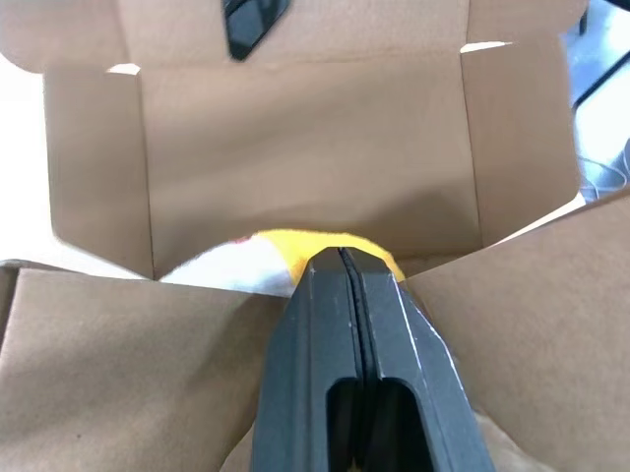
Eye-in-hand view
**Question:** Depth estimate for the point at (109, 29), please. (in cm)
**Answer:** 14.9 cm

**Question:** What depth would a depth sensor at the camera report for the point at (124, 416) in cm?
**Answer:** 6.9 cm

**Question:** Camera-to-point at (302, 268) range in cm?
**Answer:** 9.8 cm

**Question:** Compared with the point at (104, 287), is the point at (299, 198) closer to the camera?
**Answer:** No

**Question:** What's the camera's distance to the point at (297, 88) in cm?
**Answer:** 17.4 cm

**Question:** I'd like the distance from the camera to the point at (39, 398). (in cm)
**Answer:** 6.0 cm

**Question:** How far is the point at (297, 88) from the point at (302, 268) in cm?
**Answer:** 10.7 cm

